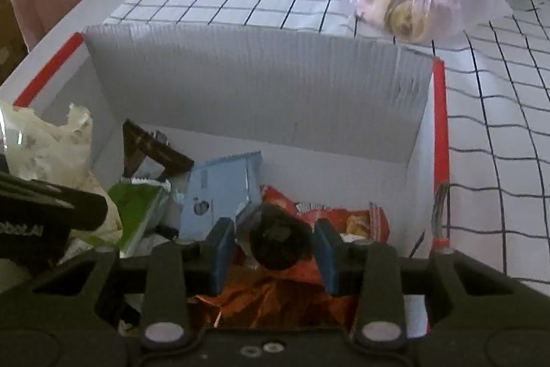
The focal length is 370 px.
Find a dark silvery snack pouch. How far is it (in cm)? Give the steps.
Position in the image: (277, 240)
Opposite edges: (238, 216), (307, 258)
Size in the image = √((307 − 238)² + (258 − 216)²) = 81 px
True size ≈ 3.0 cm
Depth = focal length × true size ÷ size in the image = 370 × 3.0 ÷ 81 = 13.7 cm
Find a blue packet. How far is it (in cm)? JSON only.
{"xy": [223, 193], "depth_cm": 25.2}
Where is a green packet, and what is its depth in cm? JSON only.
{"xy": [136, 207], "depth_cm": 23.7}
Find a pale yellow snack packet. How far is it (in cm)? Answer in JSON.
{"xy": [45, 144], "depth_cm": 14.5}
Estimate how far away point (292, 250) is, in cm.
12.9
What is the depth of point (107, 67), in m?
0.289
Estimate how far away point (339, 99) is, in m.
0.255
